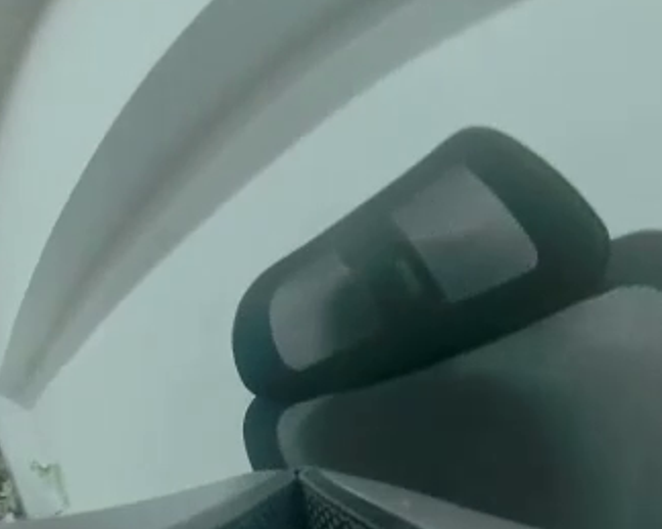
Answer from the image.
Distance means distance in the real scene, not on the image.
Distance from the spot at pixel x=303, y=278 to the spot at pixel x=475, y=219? 198 mm
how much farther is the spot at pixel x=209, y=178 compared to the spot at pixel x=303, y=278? 173 mm
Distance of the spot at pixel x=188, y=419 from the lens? 539 mm
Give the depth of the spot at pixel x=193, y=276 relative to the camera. 546 mm
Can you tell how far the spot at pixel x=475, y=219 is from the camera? 256 mm
